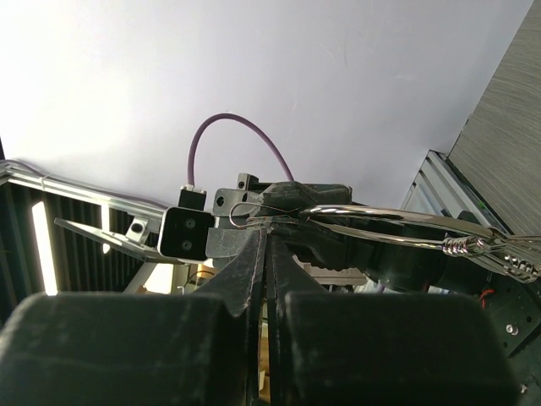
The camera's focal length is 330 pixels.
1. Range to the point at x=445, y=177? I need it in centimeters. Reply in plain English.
Relative to the camera, the point at x=445, y=177 sits at a depth of 56 cm.
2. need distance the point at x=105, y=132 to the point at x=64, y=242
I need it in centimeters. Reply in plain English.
distance from the point at x=105, y=132 to the point at x=64, y=242 is roughly 294 cm
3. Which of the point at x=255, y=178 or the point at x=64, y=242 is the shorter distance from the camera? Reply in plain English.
Of the point at x=255, y=178 and the point at x=64, y=242, the shallower in depth is the point at x=255, y=178.
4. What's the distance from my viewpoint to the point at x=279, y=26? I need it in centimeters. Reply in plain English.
From the lens, the point at x=279, y=26 is about 57 cm away.
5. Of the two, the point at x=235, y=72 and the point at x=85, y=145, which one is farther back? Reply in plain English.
Seen from the camera, of the point at x=235, y=72 and the point at x=85, y=145 the further one is the point at x=85, y=145.
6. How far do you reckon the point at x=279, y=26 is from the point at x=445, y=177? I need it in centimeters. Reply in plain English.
A straight line from the point at x=279, y=26 to the point at x=445, y=177 would be 39 cm long.
